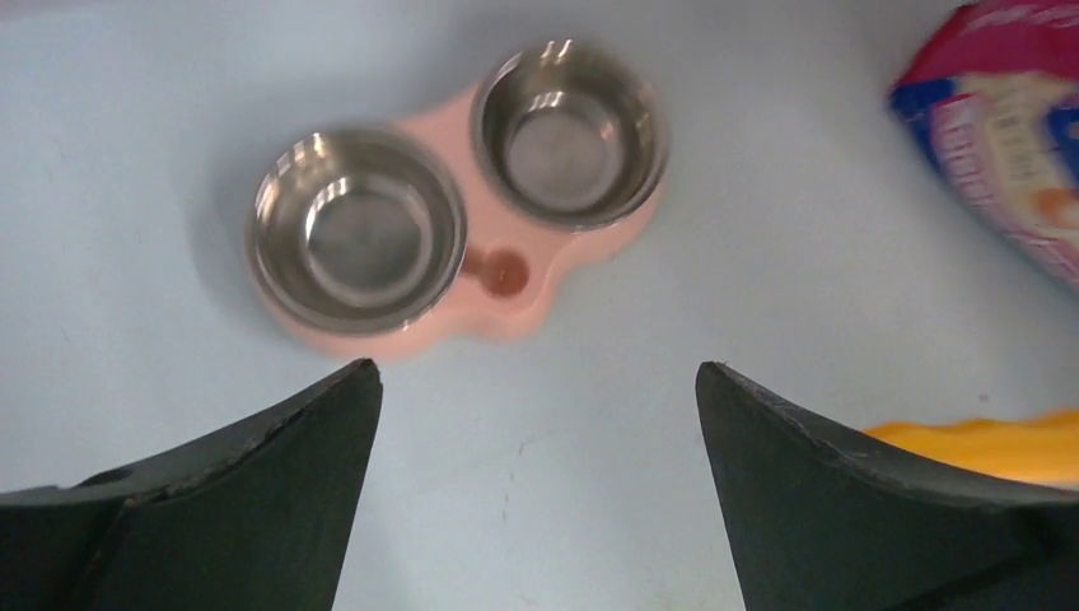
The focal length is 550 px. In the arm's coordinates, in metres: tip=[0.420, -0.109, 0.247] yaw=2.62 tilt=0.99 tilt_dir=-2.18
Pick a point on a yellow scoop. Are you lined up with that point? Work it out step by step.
Yellow scoop: pixel (1013, 451)
Going straight down, the gripper lands at: (493, 367)
Gap right in the picture ≈ 0.181 m
Gap up in the picture ≈ -0.031 m
Picture right, in the arm's axes = (cos(yaw), sin(yaw)) = (cos(2.62), sin(2.62)) = (-0.867, 0.498)
Picture up, in the arm's axes = (-sin(yaw), cos(yaw)) = (-0.498, -0.867)
Move = gap right × picture right + gap up × picture up = 0.181 × (-0.867, 0.498) + (-0.031) × (-0.498, -0.867) = (-0.141, 0.117) m
Goal = tip + move = (0.420, -0.109) + (-0.141, 0.117) = (0.279, 0.008) m
Length of the move = √((-0.141)² + 0.117²) = 0.183 m
Lined up (within 0.02 m)? 0.183 ≥ 0.02, so no
